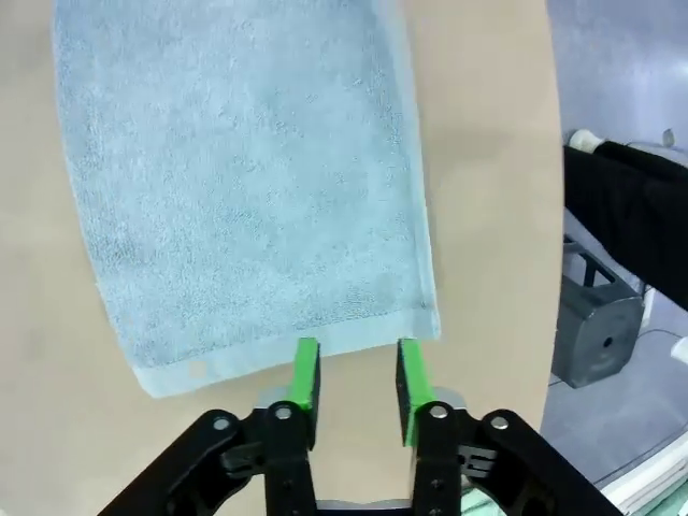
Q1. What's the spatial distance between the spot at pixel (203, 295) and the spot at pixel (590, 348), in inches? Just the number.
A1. 40.0

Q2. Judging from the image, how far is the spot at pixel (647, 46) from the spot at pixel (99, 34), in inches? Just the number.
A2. 67.9

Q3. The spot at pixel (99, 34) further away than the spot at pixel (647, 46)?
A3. no

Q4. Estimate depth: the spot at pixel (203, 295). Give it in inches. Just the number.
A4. 7.8

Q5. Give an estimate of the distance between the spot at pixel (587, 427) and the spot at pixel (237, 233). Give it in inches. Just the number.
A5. 84.7

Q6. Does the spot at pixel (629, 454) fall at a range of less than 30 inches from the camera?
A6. no

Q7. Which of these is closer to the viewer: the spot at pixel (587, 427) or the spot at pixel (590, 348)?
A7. spot at pixel (590, 348)

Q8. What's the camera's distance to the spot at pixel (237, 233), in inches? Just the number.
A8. 7.5

